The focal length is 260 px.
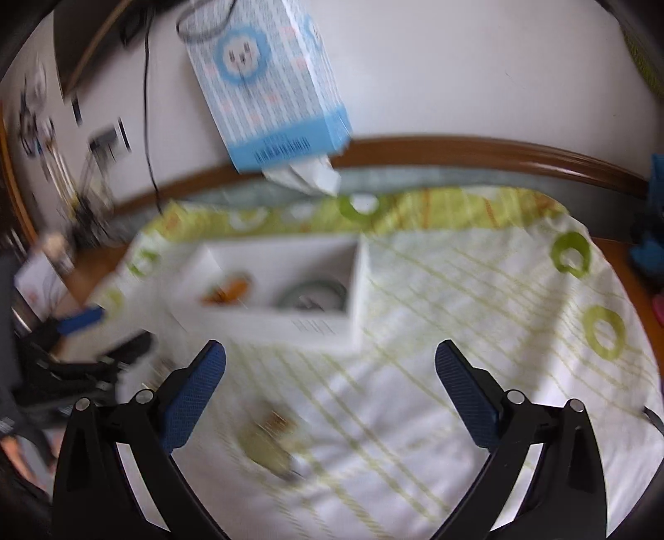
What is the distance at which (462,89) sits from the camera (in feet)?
0.77

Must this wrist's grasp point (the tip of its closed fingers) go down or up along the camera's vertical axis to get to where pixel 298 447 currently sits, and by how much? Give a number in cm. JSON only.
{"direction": "down", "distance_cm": 7.9}

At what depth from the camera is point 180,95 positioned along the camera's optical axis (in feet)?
1.03

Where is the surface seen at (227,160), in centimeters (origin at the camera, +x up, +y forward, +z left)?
(19.3, 38.8, 17.8)

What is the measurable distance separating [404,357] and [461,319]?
0.198ft

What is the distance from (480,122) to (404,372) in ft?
1.06

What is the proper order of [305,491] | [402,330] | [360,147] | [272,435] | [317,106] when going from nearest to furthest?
[305,491]
[272,435]
[402,330]
[317,106]
[360,147]

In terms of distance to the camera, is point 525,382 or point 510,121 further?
point 510,121

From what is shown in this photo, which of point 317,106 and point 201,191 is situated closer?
point 317,106

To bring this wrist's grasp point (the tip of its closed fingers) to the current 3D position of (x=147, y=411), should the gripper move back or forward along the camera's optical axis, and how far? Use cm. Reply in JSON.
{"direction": "back", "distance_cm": 7.6}

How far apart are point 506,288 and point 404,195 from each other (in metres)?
0.18

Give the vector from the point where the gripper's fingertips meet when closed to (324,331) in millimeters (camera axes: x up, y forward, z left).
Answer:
(-5, 46, 5)

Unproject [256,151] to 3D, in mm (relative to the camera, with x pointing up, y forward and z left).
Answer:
(151, 286, 93)

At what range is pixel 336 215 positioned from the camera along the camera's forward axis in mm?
343

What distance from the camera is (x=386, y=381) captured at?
6.56 inches

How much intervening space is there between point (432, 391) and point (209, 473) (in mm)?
170

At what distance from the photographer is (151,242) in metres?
0.38

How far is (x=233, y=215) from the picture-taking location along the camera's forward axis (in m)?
0.40

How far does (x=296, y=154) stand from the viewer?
0.915 ft

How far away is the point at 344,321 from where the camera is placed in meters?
0.16

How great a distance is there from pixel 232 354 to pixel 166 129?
449 millimetres

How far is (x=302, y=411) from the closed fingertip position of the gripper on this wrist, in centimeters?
7.1

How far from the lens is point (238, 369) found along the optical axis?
0.19 m

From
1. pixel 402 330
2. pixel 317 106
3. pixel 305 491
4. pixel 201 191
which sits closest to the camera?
pixel 305 491

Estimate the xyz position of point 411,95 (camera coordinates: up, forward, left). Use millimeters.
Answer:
(230, 262, -105)

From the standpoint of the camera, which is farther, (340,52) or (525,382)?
(340,52)

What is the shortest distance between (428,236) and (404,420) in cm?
20.9
